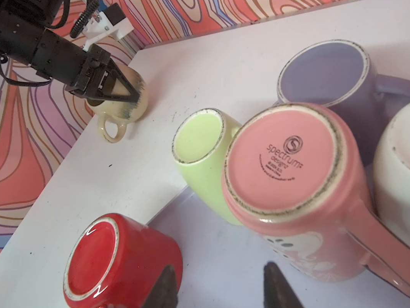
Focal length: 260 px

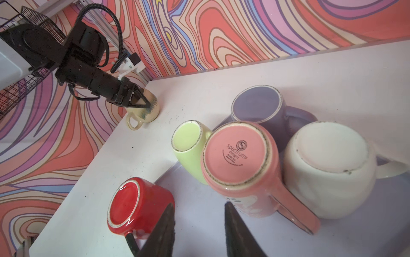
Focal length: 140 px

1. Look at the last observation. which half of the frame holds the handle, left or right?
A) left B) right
A) left
